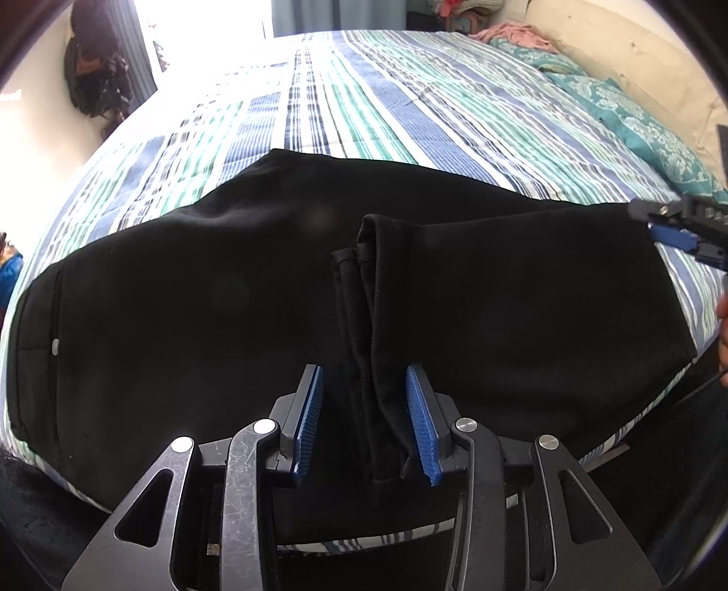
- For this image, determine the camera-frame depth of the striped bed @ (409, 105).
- 0.34 m
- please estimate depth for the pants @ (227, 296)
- 0.14 m
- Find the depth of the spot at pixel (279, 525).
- 0.09 m
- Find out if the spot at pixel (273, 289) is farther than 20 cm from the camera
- No
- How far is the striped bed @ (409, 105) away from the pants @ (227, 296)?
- 0.38 m
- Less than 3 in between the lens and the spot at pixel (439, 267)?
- No
